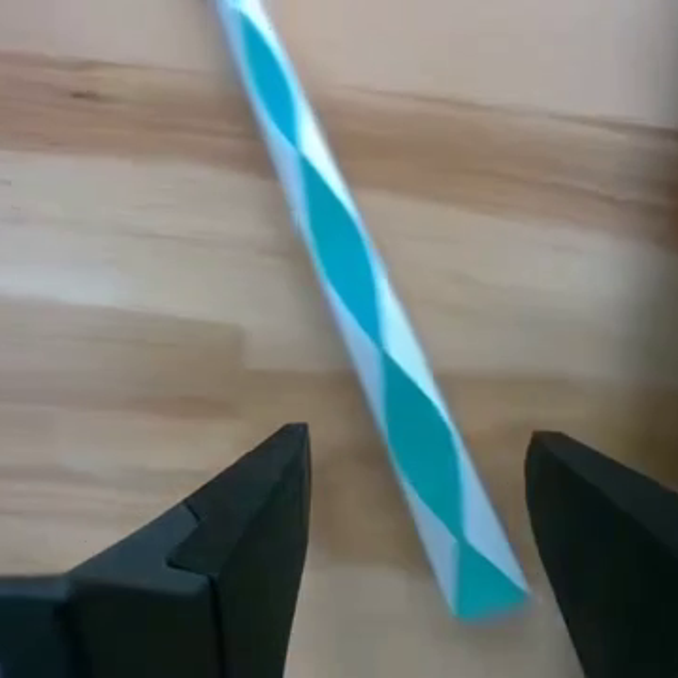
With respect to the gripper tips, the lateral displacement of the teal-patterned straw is 0.9cm right.
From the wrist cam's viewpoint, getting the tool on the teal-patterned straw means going down.
